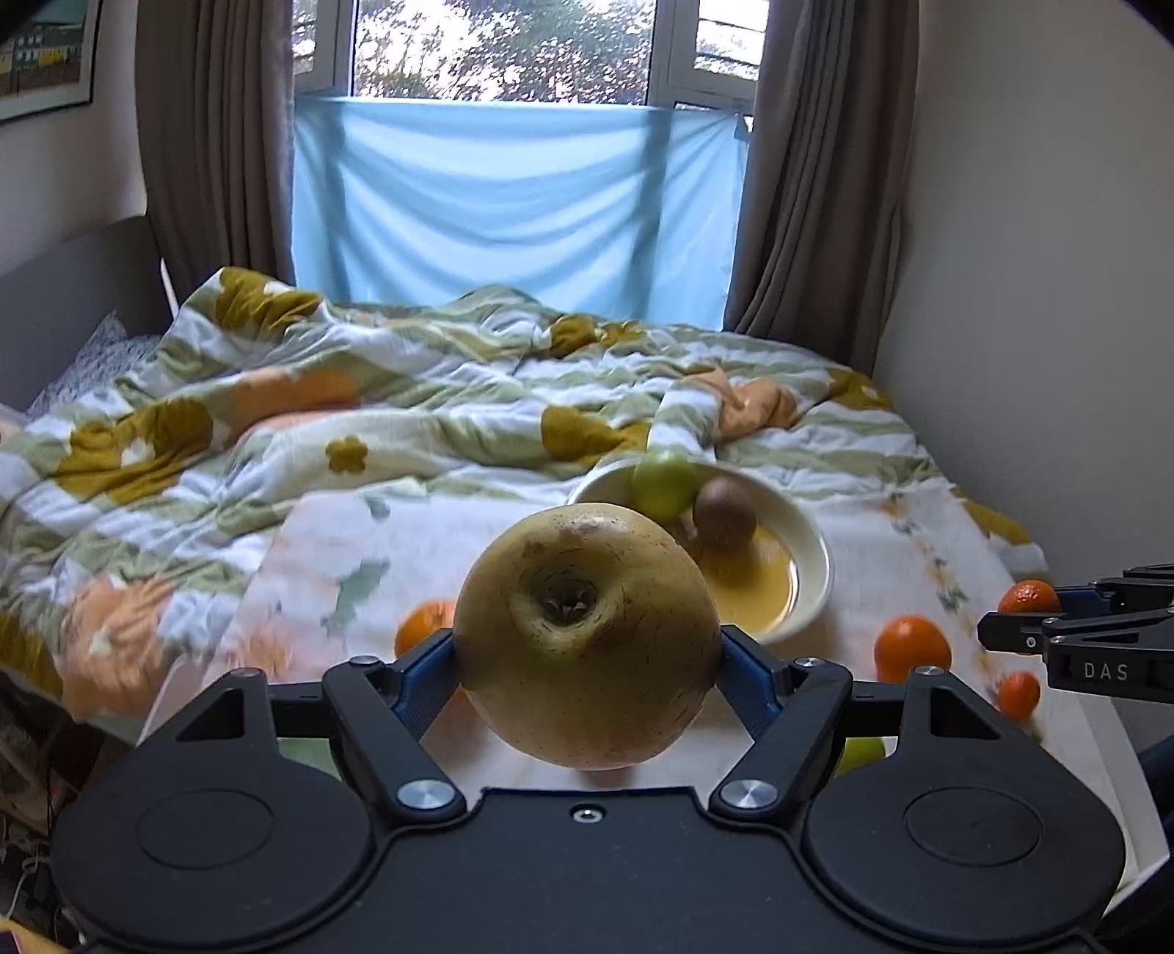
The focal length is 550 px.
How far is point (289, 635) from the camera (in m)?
0.317
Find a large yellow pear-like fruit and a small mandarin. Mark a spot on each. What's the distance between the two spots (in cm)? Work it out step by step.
Large yellow pear-like fruit: pixel (585, 637), depth ~ 11.1 cm
Small mandarin: pixel (1018, 694), depth ~ 28.8 cm
Offset in the image plane ~ 32.8 cm
Depth offset = 28.8 - 11.1 = 17.7 cm
Total distance = sqrt(offset in the image plane**2 + depth offset**2) = sqrt(32.8**2 + 17.7**2) = 37.3 cm
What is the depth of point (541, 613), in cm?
11.8
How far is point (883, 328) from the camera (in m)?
1.306
